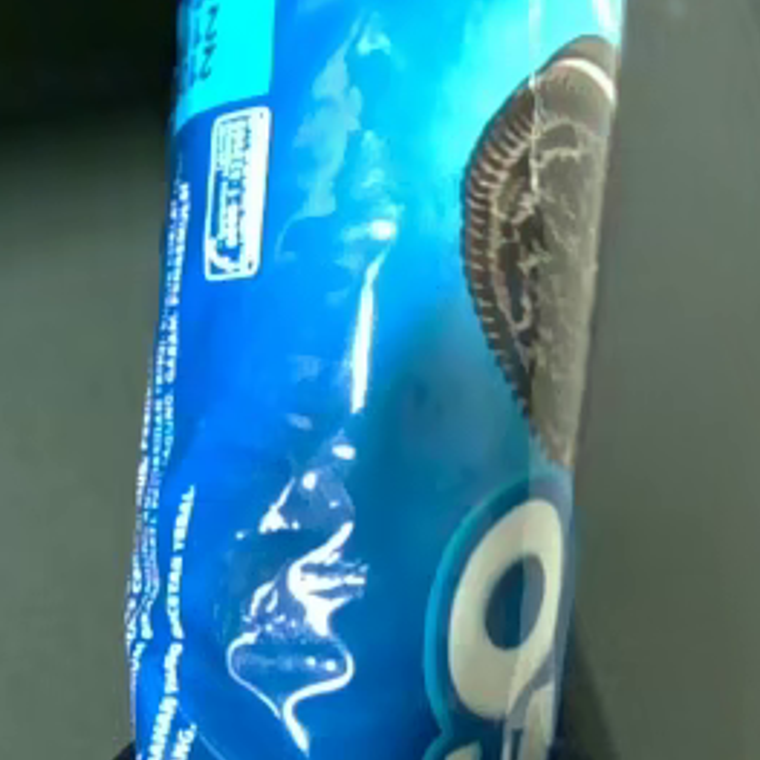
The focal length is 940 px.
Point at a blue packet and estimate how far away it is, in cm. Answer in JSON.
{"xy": [353, 547], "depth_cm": 7.1}
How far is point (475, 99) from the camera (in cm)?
7.3
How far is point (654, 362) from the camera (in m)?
0.24
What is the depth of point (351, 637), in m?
0.07
